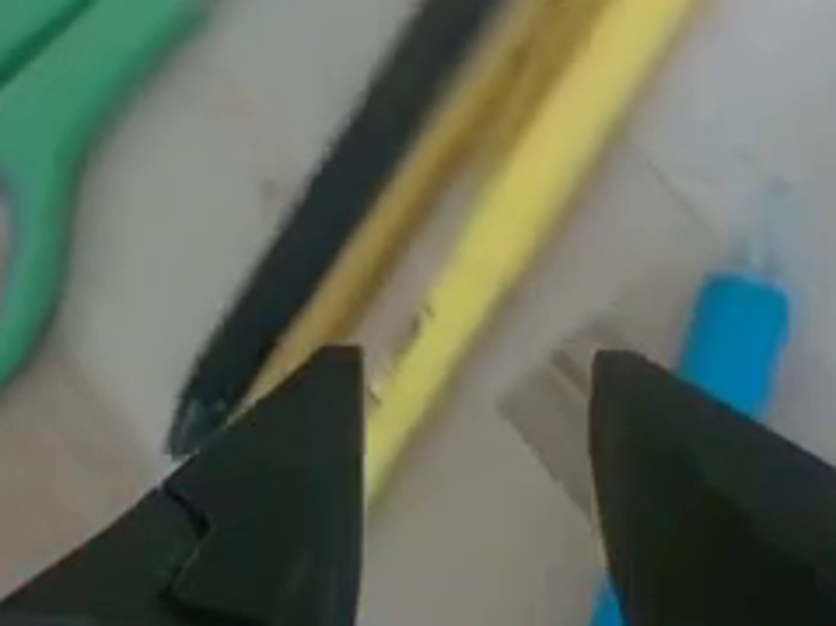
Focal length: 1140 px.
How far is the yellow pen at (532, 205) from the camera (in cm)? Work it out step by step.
Real size ≈ 1.3 cm
Edge pixels: (489, 178), (560, 223)
Size in pixels = √((560 - 489)² + (223 - 178)²) = 84 px
Depth = focal length × real size / size in pixels = 1140 × 1.3 / 84 = 17.6 cm
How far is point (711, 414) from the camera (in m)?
0.089
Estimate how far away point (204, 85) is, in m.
0.201
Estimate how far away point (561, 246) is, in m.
0.184
